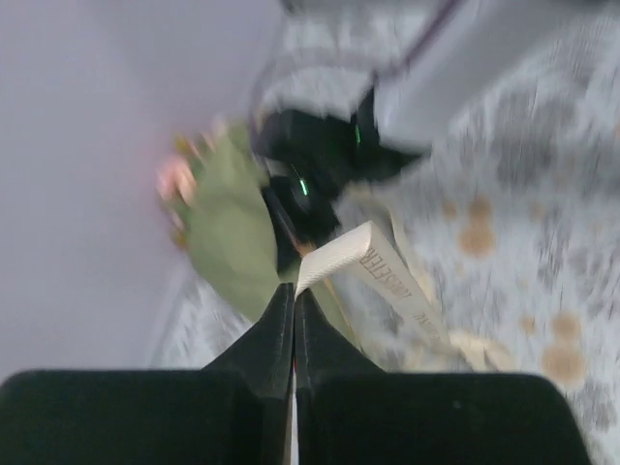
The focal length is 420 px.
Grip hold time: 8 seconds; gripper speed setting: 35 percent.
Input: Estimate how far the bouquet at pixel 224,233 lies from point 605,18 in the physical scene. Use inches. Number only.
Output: 22.8
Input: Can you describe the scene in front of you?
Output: Your dark gripper points at a pale printed strip lying over a speckled surface. Beyond it are a green wrapped bundle with pinkish parts at one end and a blurry black object. Plain pale grey areas fill the upper left, and a blurry pale object reaches in from the upper right.
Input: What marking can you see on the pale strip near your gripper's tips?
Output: It has a line of small printed capital letters along it.
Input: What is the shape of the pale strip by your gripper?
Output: Long, flat and folded over
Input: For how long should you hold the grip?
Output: You should hold the grip for 8 seconds.
